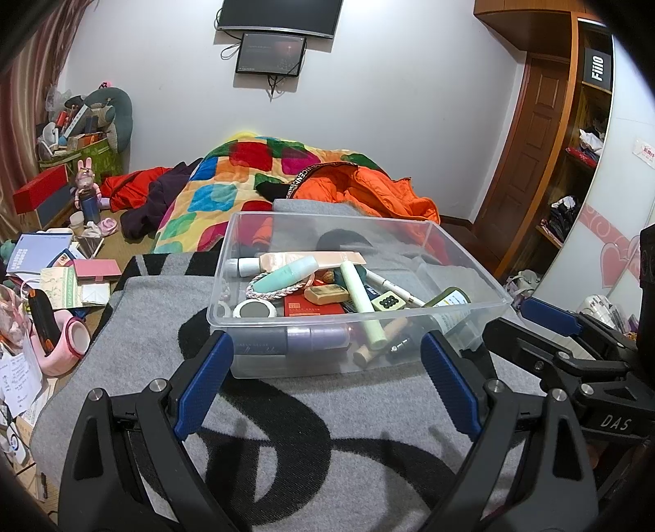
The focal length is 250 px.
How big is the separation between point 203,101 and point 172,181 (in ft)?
2.969

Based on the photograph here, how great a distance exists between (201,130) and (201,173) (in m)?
1.033

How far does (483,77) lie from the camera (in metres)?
1.363

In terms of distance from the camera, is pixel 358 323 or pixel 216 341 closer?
pixel 216 341

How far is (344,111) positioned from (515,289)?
1616 millimetres

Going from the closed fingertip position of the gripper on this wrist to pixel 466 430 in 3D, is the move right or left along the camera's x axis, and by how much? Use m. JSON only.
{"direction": "right", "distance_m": 0.044}

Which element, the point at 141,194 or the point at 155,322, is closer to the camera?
the point at 155,322

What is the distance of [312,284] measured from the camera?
0.274 m

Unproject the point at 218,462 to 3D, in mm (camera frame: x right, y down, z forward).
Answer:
(-70, 127, 113)

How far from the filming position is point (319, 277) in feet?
0.928

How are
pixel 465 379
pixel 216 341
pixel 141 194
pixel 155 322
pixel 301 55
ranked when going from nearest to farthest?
1. pixel 465 379
2. pixel 216 341
3. pixel 155 322
4. pixel 141 194
5. pixel 301 55

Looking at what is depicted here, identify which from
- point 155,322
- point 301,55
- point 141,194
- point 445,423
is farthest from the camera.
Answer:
point 301,55

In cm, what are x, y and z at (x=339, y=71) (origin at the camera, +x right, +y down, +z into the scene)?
(8.0, -126.9, 130.4)

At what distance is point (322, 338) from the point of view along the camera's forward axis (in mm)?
162

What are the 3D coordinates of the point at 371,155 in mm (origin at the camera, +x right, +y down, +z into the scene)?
(332, -822, 1757)

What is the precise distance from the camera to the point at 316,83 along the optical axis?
133.5 cm

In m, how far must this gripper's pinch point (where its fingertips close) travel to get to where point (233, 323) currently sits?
0.054

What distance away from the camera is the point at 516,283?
1.271 meters

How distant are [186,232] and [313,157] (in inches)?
21.36

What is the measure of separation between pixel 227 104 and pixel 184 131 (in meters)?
0.349

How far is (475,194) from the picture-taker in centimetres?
214.9

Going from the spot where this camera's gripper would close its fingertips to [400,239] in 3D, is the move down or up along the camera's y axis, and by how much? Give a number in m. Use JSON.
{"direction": "up", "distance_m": 0.067}

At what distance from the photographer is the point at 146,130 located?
3.983 feet

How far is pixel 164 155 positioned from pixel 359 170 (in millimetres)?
1576

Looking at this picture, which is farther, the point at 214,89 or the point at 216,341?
the point at 214,89

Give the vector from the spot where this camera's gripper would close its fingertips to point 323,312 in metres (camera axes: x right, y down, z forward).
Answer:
(-0.004, 0.007, 0.089)

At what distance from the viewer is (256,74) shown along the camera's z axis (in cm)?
120.0
